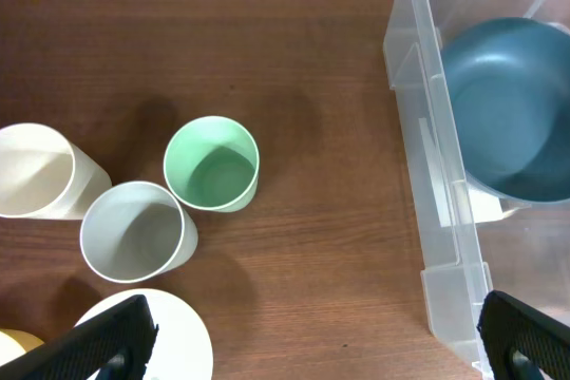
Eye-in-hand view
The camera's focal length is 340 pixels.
If a caption for this image read 'the cream cup seen at (30, 171) is on the right, the grey cup seen at (135, 230) is on the left', would the caption contain an error? Answer: Yes.
Which sits closer to the frame's right border: the cream cup seen at (30, 171) or the green cup seen at (211, 164)? Answer: The green cup.
Where, left or right, would the blue bowl seen at (531, 106) be in a left-right mirrored copy of the picture? Answer: Left.
To tow the blue bowl seen at (531, 106) further from the centre of the photo, which side of it should the rope be tied to, right or left? Answer: Right.
A card covers exactly one half of the image, left or right. Which half must it be if the part of the white plate seen at (183, 338) is showing? Answer: Right.
